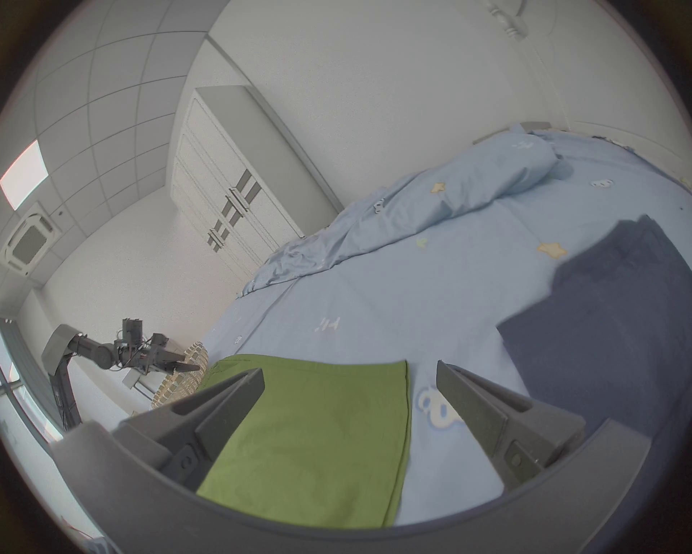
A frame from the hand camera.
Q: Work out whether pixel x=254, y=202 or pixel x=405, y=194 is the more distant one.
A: pixel x=254, y=202
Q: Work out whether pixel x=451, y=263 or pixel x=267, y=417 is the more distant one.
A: pixel x=451, y=263
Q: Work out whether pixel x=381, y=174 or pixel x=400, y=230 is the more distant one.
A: pixel x=381, y=174
